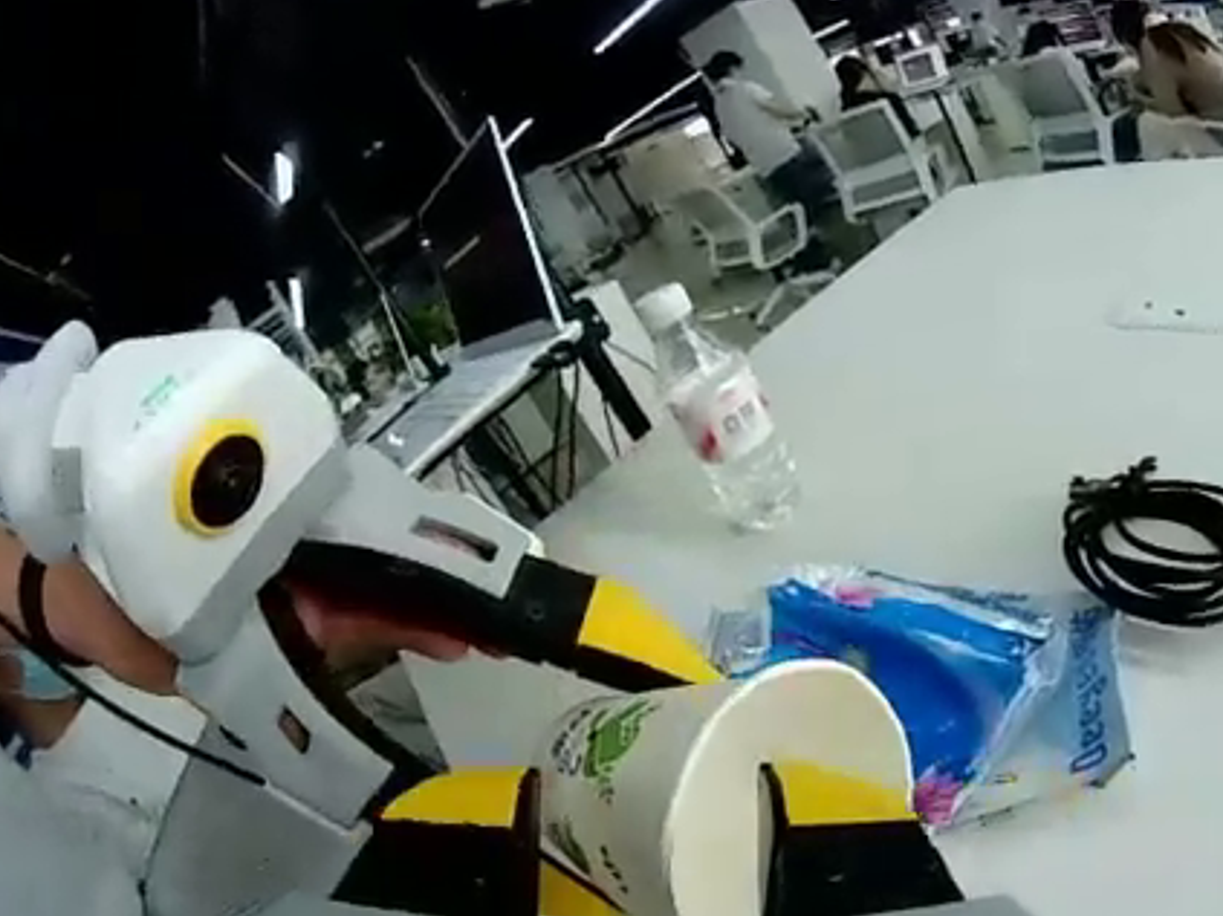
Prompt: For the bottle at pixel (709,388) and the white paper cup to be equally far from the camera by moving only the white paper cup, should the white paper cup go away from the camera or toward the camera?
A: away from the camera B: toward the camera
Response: A

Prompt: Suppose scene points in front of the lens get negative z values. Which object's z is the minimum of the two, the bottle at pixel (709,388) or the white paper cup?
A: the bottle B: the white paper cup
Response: A

